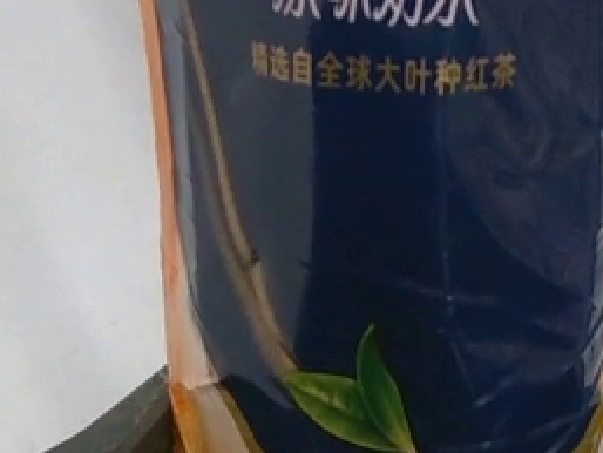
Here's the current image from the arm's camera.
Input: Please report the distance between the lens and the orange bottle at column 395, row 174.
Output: 3.3 in
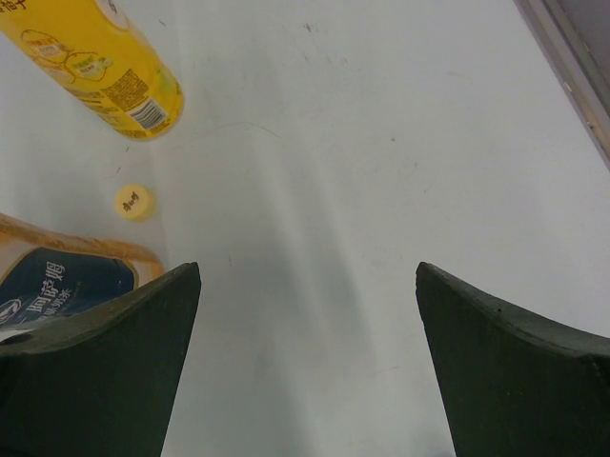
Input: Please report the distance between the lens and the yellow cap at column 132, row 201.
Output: 11.6 in
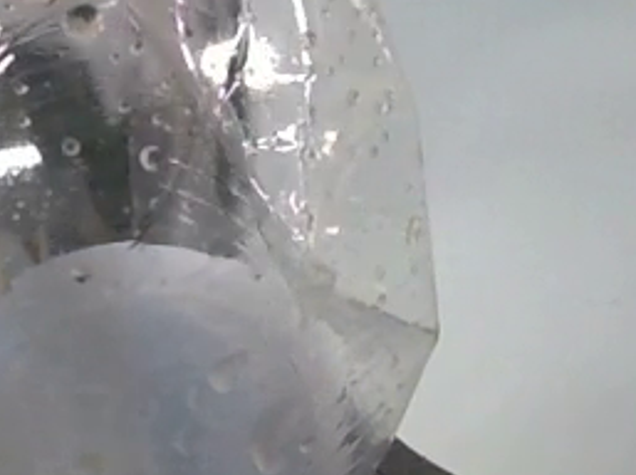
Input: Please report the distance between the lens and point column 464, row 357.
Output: 16.9 in
